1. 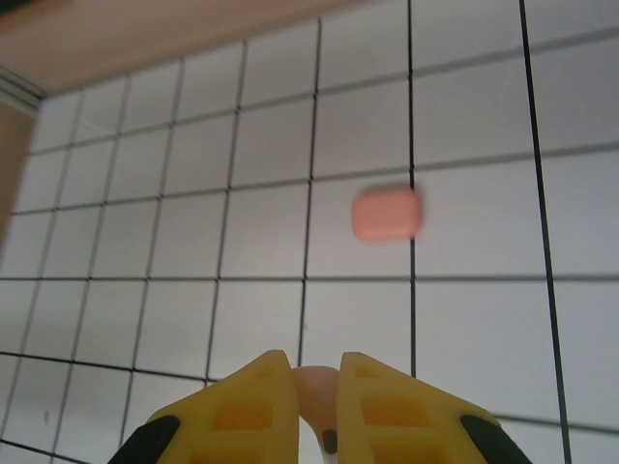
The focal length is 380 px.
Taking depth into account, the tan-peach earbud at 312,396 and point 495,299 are 25 cm apart.
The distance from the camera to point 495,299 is 29 cm.
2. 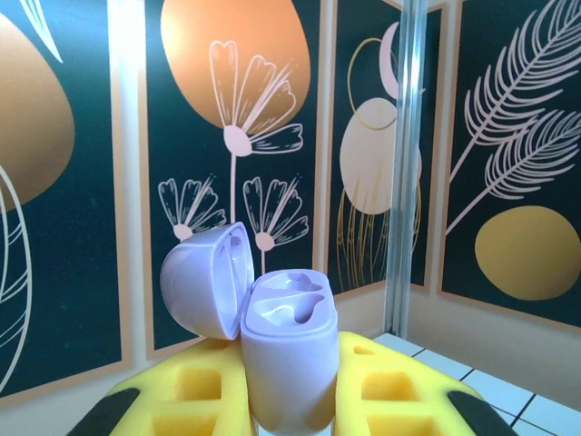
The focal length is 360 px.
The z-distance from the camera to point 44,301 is 41 cm.
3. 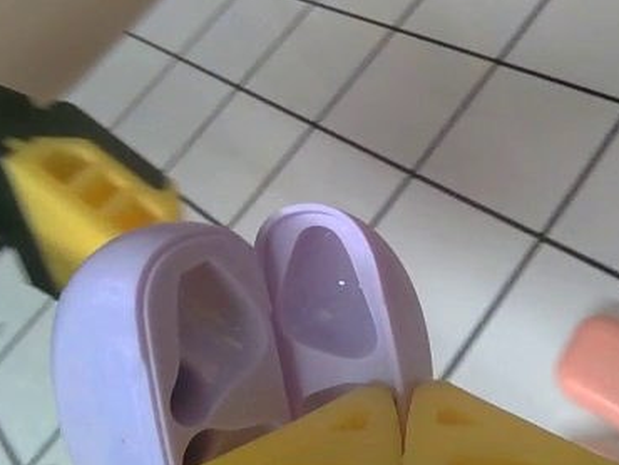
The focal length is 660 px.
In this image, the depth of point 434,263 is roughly 39 cm.
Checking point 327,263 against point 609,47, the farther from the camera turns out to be point 609,47.
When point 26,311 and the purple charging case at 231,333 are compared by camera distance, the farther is point 26,311.
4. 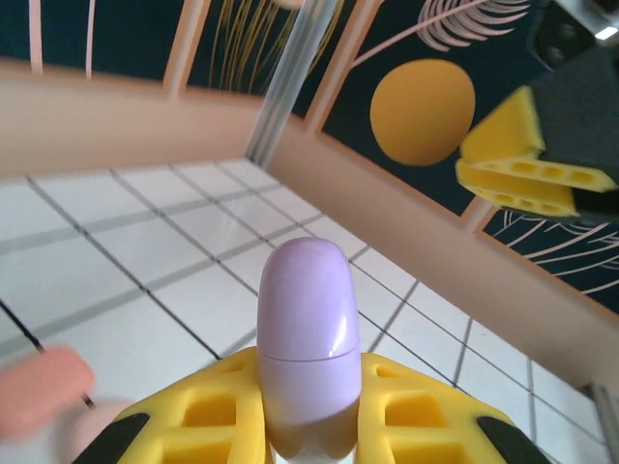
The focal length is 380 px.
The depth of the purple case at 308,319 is 7 cm.
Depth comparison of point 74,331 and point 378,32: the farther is point 378,32.
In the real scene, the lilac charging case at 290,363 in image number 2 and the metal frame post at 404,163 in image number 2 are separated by 82 cm, point to point.
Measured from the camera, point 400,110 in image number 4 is 67 cm away.
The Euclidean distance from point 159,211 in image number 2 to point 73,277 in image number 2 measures 13 cm.
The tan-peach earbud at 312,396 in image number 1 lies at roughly 9 cm from the camera.
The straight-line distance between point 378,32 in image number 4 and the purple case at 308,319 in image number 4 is 70 cm.
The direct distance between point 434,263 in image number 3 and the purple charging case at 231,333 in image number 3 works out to 30 cm.
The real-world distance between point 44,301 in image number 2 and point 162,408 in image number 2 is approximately 44 cm.
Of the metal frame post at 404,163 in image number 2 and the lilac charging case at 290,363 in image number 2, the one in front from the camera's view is the lilac charging case.
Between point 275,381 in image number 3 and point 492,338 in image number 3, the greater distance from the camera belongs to point 492,338 in image number 3.
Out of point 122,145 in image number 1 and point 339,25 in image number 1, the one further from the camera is point 122,145 in image number 1.
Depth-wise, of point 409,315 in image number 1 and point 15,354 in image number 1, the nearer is point 409,315 in image number 1.
